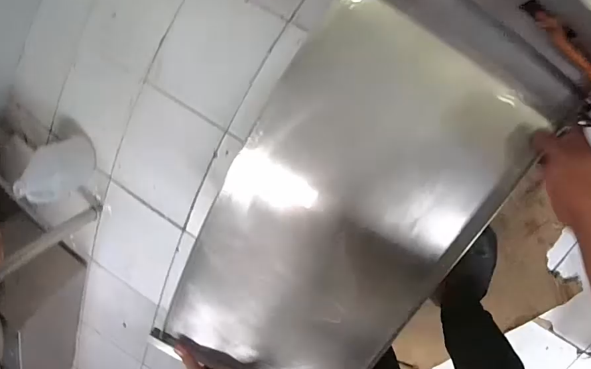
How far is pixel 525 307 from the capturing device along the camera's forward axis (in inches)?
34.37

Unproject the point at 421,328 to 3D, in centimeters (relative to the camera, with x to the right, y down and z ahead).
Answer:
(38.0, 44.7, 116.2)

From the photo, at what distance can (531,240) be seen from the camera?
0.86 metres

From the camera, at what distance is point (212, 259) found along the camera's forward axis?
0.55 meters

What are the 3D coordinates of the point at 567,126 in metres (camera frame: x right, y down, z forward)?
(0.327, -0.084, 0.419)

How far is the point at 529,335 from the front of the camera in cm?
92.7

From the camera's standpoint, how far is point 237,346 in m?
0.60

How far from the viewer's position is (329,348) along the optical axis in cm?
59.9

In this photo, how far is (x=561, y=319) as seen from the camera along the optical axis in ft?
2.89

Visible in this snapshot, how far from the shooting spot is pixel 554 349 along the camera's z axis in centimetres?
90.6

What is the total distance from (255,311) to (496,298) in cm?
62.7

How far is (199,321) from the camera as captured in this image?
0.58 m

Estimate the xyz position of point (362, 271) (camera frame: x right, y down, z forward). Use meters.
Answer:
(0.093, 0.123, 0.560)
